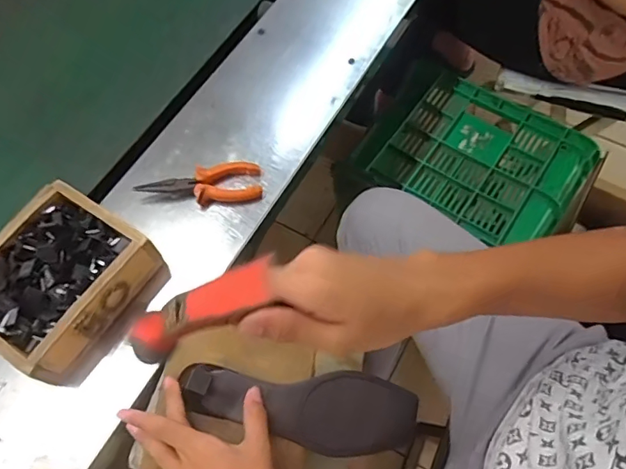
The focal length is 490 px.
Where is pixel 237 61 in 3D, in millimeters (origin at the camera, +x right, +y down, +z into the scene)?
(-114, -258, 737)

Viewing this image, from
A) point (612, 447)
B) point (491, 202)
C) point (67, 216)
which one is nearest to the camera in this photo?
point (612, 447)

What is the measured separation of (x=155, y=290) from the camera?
1.943 ft

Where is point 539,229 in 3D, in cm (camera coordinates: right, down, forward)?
(40.8, -0.8, 89.5)

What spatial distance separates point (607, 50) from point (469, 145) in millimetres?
262

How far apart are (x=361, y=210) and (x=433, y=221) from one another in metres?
0.10

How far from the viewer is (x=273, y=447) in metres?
0.47

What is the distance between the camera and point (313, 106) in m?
0.70

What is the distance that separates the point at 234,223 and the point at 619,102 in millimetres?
764

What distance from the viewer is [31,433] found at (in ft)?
1.67

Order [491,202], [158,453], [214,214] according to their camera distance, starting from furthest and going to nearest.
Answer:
1. [491,202]
2. [214,214]
3. [158,453]

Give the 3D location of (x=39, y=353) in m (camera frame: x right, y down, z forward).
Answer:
(-0.274, 0.119, 0.488)

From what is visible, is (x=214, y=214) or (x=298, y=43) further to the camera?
(x=298, y=43)

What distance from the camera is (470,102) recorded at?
3.175 feet

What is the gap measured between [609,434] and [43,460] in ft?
1.67

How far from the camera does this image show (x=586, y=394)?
38.8cm

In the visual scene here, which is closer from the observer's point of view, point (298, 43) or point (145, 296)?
point (145, 296)

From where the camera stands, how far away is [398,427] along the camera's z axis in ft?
1.60

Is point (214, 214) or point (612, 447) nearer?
point (612, 447)

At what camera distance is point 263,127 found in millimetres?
682

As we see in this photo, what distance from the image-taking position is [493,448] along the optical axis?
1.526 feet

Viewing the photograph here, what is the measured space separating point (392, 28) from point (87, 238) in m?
0.54

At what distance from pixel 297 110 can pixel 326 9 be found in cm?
20.6
